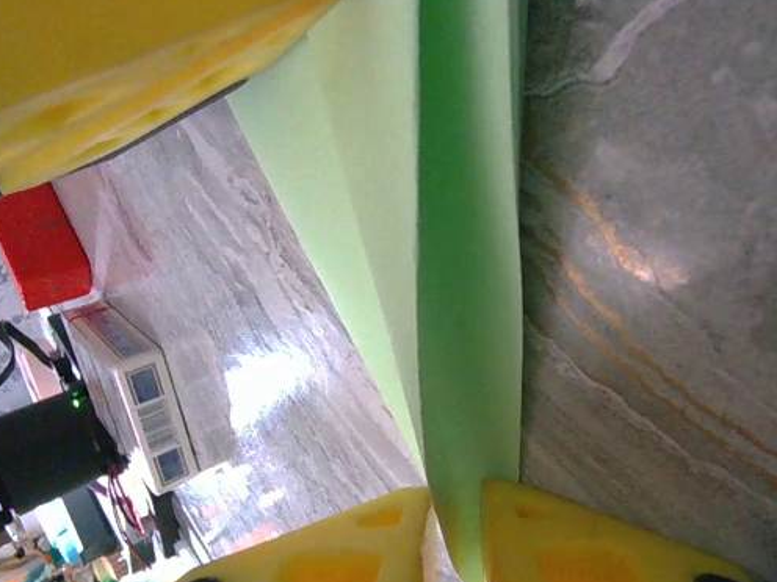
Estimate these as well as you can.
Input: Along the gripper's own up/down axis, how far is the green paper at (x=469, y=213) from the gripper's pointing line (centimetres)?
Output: up 4.9cm
